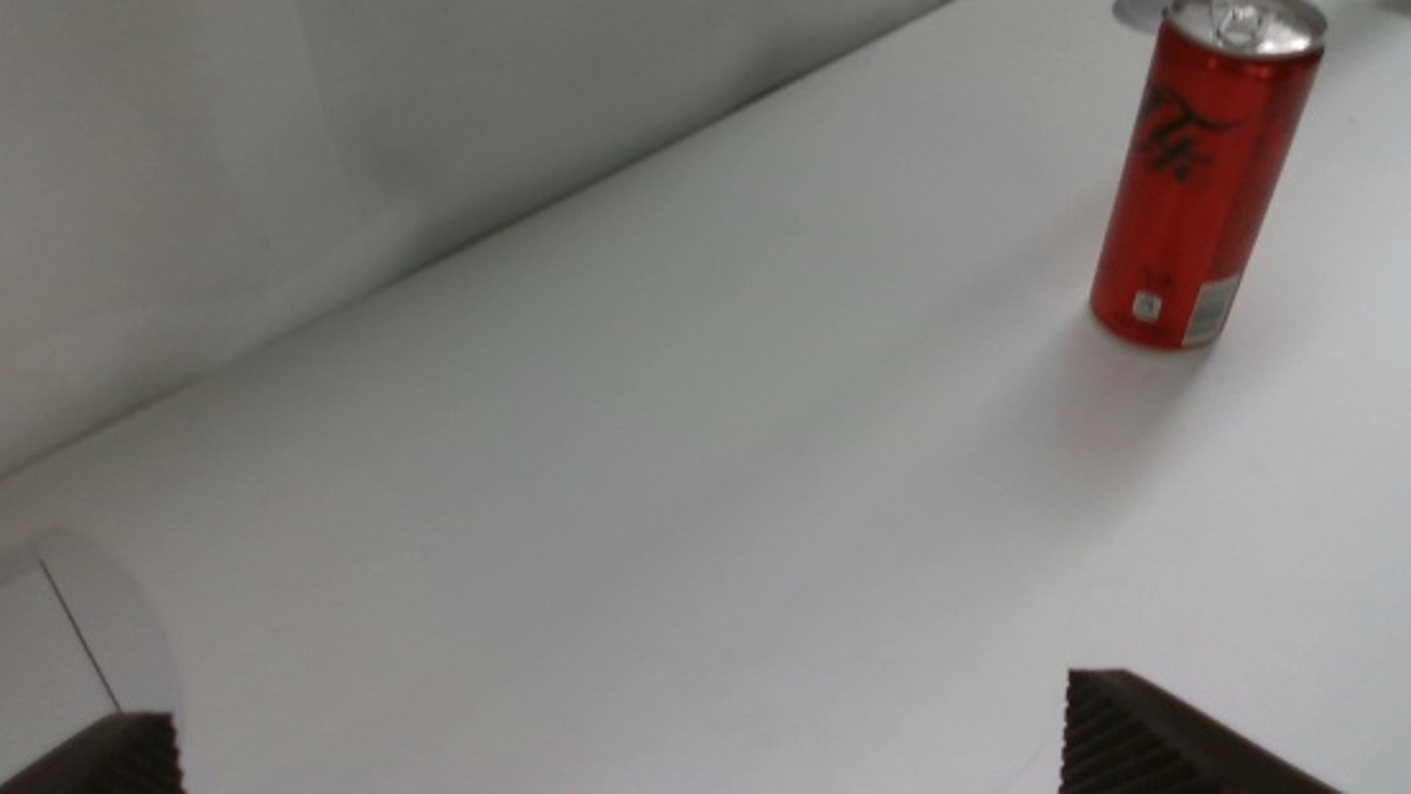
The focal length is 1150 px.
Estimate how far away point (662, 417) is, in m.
0.462
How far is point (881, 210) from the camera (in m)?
0.537
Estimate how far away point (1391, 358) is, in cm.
45.6
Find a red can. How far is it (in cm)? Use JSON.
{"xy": [1243, 31], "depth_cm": 39.1}
